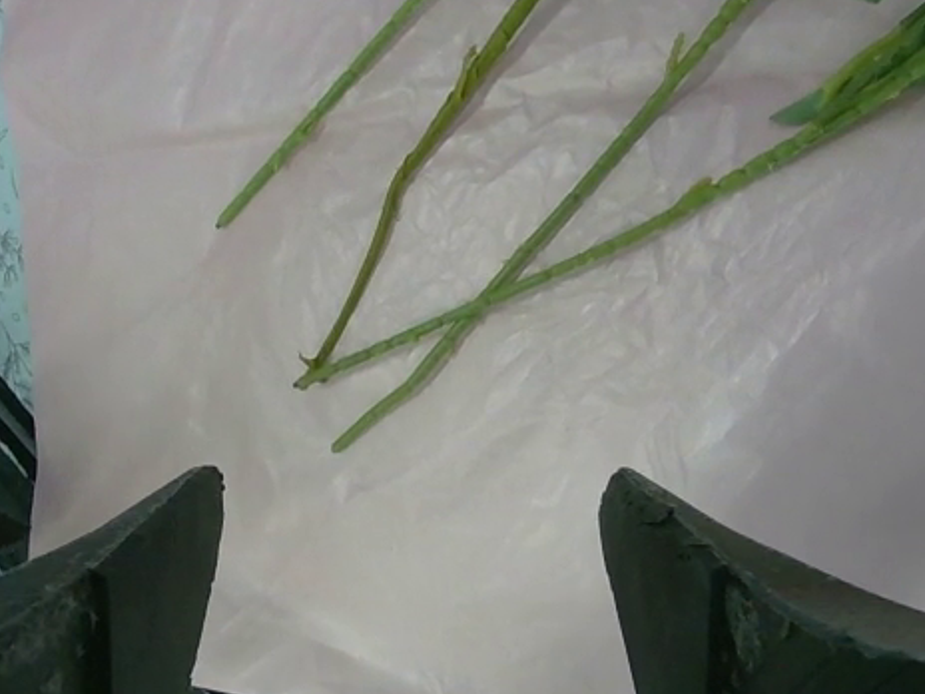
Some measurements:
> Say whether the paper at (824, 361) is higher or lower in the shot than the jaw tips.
higher
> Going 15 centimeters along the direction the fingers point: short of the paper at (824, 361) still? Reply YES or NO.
NO
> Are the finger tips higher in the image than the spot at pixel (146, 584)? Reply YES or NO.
YES
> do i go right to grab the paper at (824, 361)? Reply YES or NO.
YES
